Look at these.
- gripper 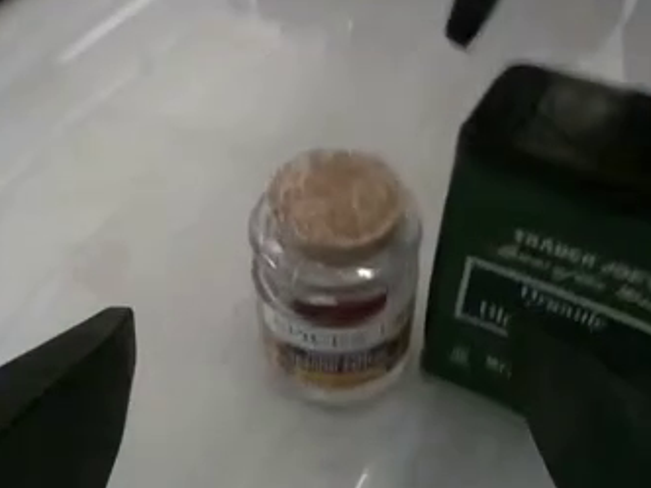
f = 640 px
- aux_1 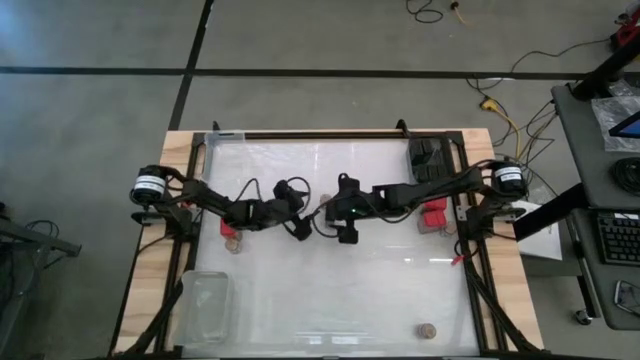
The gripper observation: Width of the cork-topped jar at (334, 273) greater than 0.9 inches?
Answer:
Yes
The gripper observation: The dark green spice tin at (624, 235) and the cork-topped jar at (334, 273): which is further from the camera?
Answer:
The cork-topped jar
